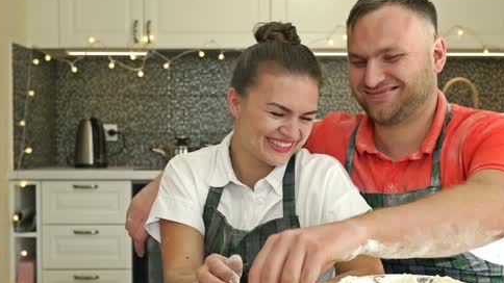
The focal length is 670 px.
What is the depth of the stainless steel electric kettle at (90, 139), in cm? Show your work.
Edge pixels: (90, 116), (90, 167)
Real size ≈ 25.4 cm
Size in the image = 167 − 116 = 51 px
Depth = focal length × real size / size in the image = 670 × 25.4 / 51 = 333.7 cm
